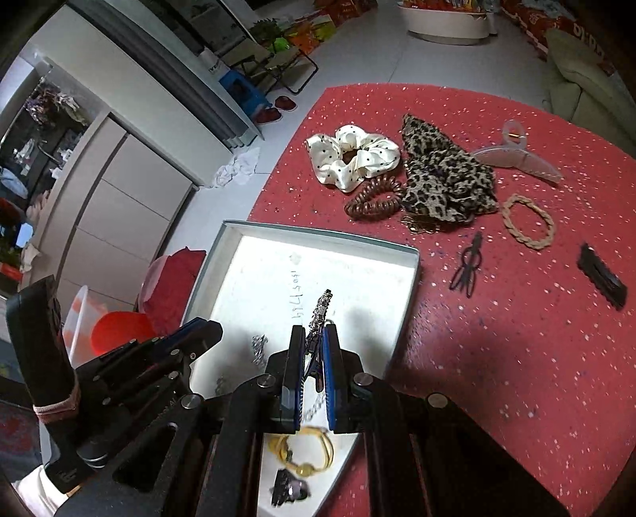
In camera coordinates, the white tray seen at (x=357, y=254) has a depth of 207 mm.
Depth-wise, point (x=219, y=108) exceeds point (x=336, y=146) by 854 mm.
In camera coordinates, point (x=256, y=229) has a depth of 249 mm.
